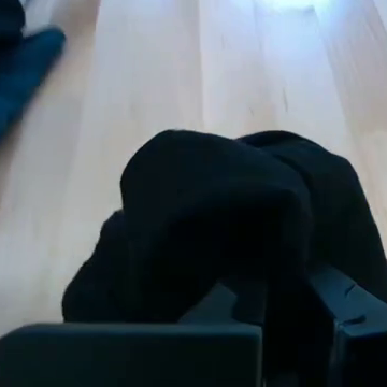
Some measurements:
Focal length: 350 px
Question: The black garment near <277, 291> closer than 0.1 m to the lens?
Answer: Yes

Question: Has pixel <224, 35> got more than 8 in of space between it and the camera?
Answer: Yes

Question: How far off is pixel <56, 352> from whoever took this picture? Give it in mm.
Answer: 37 mm

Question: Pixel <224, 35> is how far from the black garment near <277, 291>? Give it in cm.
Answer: 24.7 cm

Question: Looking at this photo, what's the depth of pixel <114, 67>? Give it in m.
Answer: 0.288 m

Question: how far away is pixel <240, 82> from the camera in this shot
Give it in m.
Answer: 0.251 m

